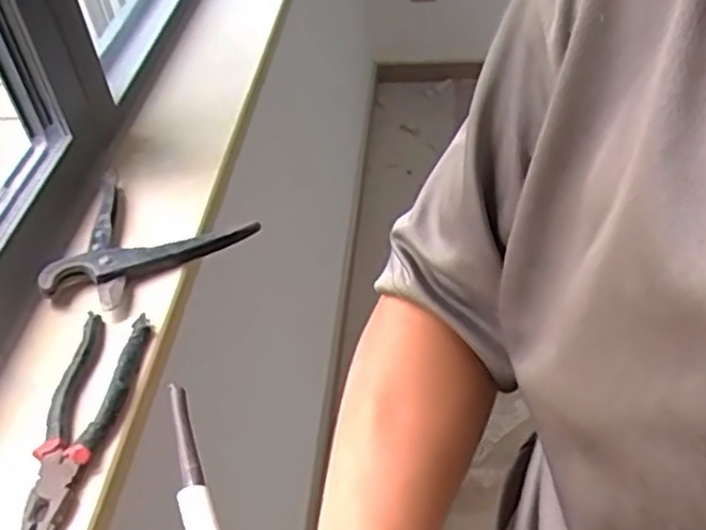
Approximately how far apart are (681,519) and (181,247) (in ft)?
1.64

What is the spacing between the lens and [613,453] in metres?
0.25

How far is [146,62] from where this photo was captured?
2.835ft

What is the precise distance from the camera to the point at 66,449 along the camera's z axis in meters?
0.51

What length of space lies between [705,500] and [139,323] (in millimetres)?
466

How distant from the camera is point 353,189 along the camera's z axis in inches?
81.64

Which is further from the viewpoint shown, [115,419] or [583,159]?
[115,419]

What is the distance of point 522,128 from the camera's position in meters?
0.31

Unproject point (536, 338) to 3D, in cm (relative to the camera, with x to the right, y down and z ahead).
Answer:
(7.6, 3.0, 30.1)

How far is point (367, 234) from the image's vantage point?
2.21 m

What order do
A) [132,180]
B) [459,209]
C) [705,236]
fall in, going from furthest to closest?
[132,180]
[459,209]
[705,236]

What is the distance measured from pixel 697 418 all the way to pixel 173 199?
615mm

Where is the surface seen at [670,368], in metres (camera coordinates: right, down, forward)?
(0.095, 0.031, 0.217)

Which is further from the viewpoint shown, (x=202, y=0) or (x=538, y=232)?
(x=202, y=0)

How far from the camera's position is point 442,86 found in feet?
8.48

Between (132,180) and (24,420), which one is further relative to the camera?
(132,180)

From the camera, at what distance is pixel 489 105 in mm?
326

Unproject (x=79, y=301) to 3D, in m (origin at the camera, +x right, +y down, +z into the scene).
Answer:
(-0.235, 0.032, 0.624)

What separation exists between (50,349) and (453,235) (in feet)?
1.28

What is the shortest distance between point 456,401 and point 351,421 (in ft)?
0.19

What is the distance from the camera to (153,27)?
0.90 meters

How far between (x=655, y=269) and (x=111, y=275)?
0.50 metres

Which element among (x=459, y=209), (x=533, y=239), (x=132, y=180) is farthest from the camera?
(x=132, y=180)
